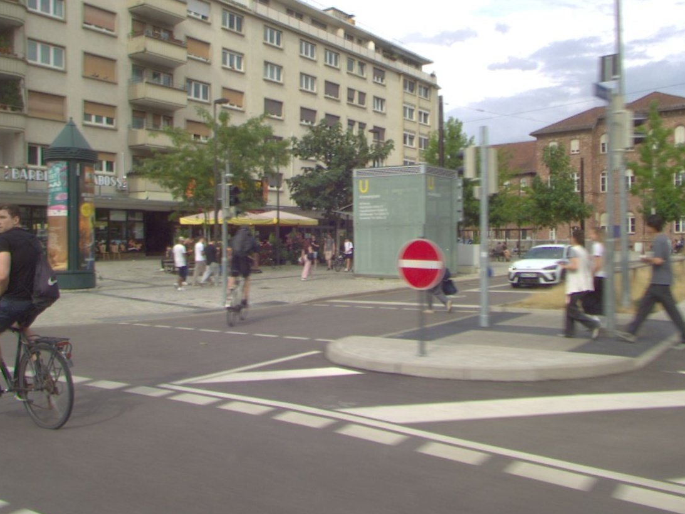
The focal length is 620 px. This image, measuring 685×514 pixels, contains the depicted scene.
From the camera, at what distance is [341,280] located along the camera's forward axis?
988 inches

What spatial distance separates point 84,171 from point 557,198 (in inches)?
1400

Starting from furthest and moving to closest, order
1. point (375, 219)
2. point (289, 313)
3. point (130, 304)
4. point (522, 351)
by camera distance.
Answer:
point (375, 219)
point (130, 304)
point (289, 313)
point (522, 351)

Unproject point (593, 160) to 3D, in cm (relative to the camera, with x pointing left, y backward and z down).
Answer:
(-3166, -7830, -1165)

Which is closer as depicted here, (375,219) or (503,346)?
(503,346)

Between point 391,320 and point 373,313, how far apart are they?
147cm

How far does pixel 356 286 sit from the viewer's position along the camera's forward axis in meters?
22.1

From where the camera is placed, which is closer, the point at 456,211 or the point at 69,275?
the point at 69,275

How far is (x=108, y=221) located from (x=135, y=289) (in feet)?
74.7

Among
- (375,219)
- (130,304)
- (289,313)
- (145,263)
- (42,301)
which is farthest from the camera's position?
(145,263)

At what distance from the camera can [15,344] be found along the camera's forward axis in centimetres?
515

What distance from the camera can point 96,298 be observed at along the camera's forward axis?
17353 millimetres

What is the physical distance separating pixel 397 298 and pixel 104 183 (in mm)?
22943

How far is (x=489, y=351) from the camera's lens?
8.03m

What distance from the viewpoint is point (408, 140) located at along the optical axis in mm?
64661

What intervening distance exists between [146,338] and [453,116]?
84.9ft

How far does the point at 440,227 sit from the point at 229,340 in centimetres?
1614

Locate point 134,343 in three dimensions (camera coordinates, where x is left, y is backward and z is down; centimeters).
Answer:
(340, -999, 136)

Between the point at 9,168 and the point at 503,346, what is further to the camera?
the point at 9,168

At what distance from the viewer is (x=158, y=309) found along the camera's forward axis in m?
15.4

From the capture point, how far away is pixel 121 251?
37.1 meters

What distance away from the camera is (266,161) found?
27954 mm

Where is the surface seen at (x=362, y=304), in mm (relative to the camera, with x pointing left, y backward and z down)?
(-515, -16243, 1207)
